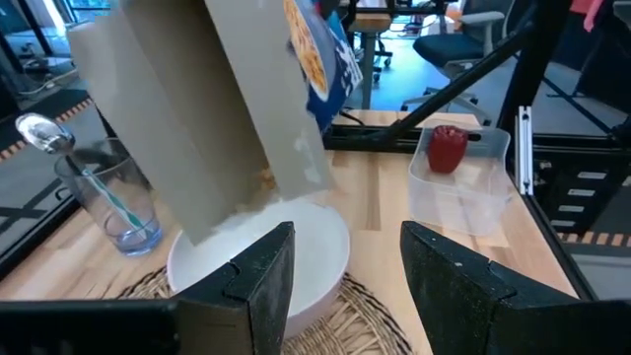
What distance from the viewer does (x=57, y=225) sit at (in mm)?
492

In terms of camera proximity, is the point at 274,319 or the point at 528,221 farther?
the point at 528,221

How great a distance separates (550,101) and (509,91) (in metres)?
3.126

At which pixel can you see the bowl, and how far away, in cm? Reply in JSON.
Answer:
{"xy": [317, 258], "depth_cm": 38.5}

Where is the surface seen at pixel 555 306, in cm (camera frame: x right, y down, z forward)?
(3.4, 1.8, 4.5)

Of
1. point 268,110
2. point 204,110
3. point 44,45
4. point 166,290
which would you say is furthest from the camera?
point 44,45

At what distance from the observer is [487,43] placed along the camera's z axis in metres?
2.161

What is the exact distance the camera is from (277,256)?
0.079 metres

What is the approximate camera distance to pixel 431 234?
93 mm

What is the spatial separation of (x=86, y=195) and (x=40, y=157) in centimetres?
253.6

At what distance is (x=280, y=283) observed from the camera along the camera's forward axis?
0.269 ft

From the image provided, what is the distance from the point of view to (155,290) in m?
0.395

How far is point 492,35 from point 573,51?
1.963 meters

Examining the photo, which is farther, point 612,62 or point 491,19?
point 612,62

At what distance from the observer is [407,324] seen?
362 millimetres

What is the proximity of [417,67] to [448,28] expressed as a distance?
0.868m

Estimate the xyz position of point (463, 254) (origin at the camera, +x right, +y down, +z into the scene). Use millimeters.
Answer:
(36, 18, 78)

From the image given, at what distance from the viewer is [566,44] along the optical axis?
11.087 feet
